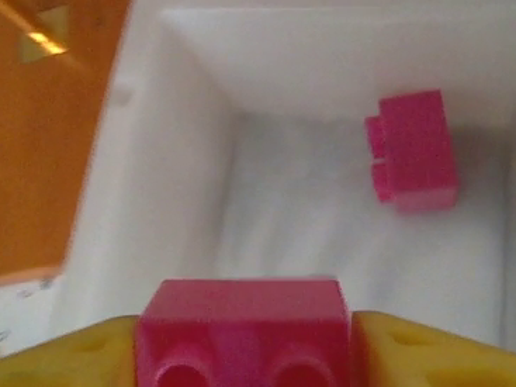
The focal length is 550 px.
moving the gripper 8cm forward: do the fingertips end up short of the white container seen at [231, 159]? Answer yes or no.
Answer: yes
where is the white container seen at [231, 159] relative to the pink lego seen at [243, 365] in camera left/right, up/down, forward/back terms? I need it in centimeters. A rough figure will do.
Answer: left 0, then up 2, then forward 13
